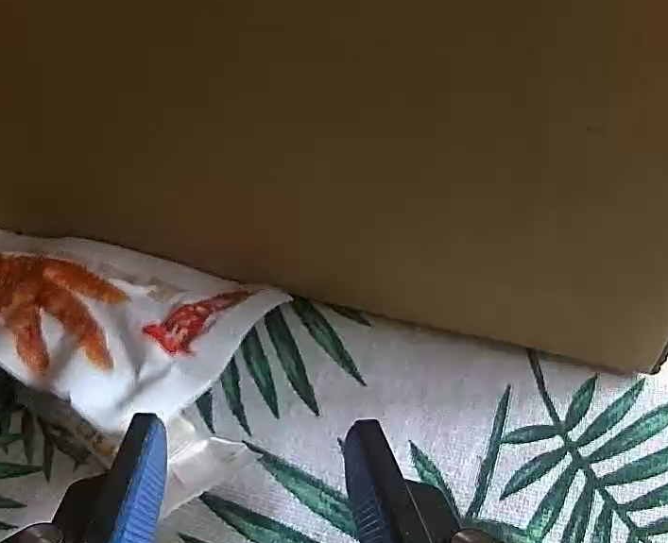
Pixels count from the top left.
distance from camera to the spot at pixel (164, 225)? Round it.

The spot at pixel (164, 225) sits about 7 inches away.

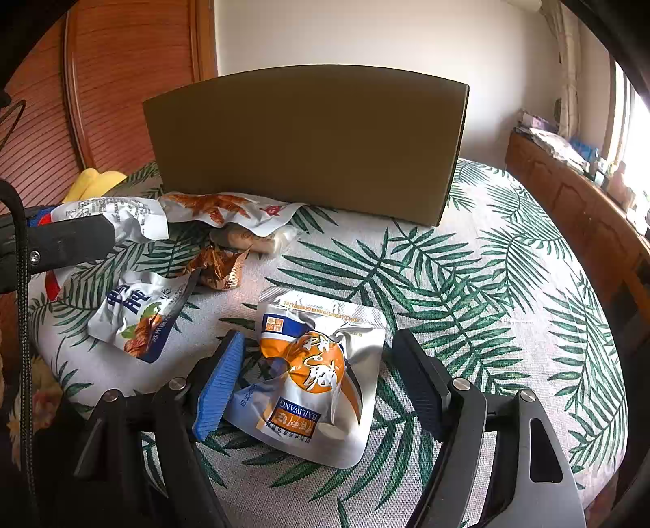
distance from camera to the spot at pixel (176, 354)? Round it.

The spot at pixel (176, 354) sits about 5 inches away.

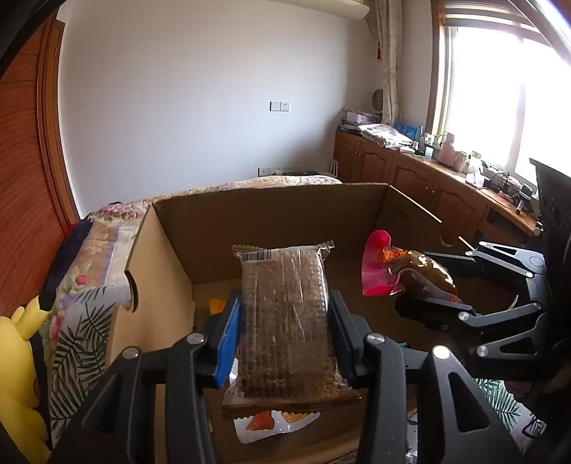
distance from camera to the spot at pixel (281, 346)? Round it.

The spot at pixel (281, 346) sits about 4 inches away.

